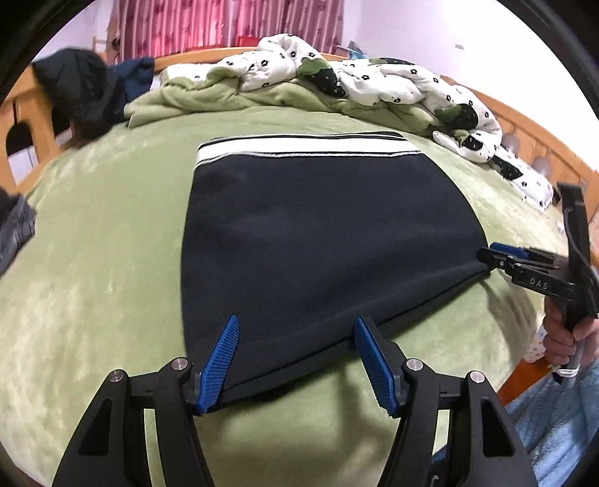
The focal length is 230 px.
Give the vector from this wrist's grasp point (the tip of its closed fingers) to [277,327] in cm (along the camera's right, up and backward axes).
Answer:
(-1.0, -0.4, 0.4)

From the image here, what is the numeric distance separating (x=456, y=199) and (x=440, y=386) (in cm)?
25.7

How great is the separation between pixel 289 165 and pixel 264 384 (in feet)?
0.681

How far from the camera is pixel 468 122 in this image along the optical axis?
22.76 inches

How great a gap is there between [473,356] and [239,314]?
0.191 metres

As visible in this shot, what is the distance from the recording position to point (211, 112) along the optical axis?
591 millimetres

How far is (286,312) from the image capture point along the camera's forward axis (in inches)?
5.24

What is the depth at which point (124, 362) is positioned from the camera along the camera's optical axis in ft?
0.361

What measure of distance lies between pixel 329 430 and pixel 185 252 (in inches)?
6.24

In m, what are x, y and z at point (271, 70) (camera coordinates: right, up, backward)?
(-0.079, 0.607, -0.551)

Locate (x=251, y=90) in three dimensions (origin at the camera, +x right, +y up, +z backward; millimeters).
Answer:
(-150, 562, -602)

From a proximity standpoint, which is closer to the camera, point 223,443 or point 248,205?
point 223,443

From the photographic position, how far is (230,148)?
24.1cm

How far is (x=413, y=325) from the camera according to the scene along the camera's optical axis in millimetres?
159

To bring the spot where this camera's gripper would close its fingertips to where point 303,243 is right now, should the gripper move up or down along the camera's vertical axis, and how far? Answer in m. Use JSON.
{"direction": "up", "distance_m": 0.046}

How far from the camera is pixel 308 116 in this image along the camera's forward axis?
23.40 inches

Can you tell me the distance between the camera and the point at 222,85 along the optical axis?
0.558 m

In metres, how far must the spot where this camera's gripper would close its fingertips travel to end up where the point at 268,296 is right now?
0.023

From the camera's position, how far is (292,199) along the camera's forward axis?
0.653 ft

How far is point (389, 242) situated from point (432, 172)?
17.1 centimetres

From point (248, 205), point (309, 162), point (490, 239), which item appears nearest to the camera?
point (248, 205)

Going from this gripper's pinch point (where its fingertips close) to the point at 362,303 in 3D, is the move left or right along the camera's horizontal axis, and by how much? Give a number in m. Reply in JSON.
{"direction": "right", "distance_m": 0.043}

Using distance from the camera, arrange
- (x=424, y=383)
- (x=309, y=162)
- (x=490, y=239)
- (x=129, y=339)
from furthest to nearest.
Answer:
(x=490, y=239) > (x=309, y=162) > (x=129, y=339) > (x=424, y=383)

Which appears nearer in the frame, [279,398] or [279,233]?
[279,398]

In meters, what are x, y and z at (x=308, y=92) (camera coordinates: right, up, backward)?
(0.041, 0.566, -0.632)

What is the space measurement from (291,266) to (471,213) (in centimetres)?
24.3

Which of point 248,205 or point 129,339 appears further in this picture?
point 248,205
